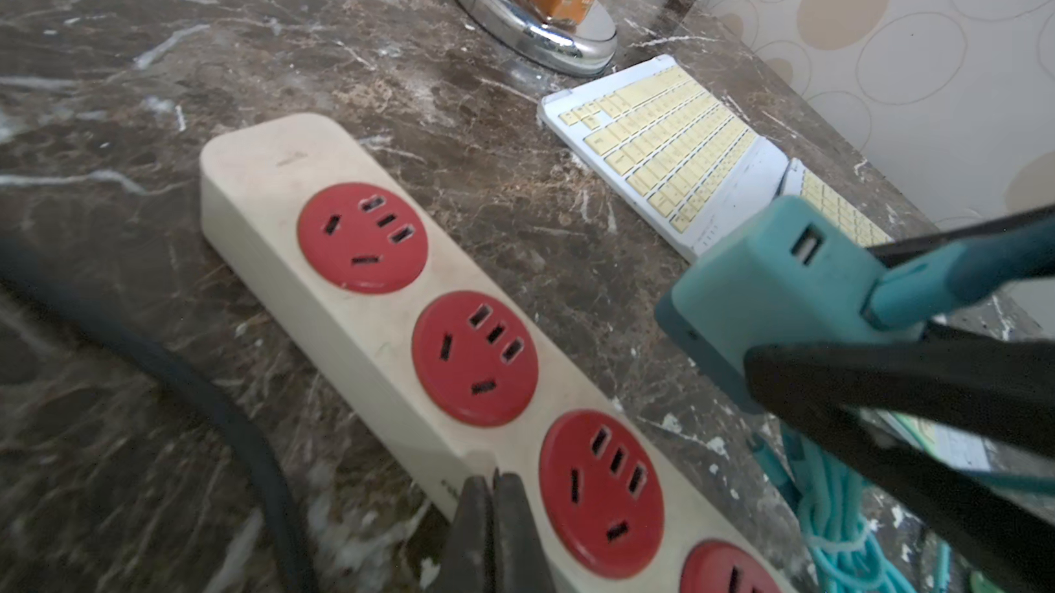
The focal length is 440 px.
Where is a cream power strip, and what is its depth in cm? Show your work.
Location: (397, 311)
Edge pixels: (424, 489), (562, 353)
Apparent size = √((562 − 424)² + (489 − 353)²) = 194 px
True size ≈ 5.1 cm
Distance from the camera = focal length × true size / apparent size = 440 × 5.1 / 194 = 11.6 cm
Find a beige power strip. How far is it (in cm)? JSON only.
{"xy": [267, 165], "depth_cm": 12.4}
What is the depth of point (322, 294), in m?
0.110
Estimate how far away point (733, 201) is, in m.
0.299
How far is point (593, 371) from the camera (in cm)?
17.0
